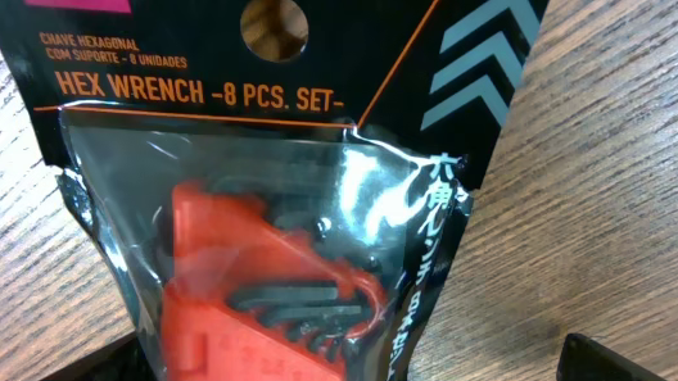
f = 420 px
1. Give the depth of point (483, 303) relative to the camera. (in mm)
Around 93 millimetres.
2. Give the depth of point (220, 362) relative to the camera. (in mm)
Around 79 millimetres.
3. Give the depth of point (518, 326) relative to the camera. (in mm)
Around 95 millimetres.
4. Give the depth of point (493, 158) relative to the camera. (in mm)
Around 80 millimetres.
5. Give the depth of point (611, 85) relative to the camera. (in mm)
Around 73 millimetres.
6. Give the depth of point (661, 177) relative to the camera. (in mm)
Around 79 millimetres.
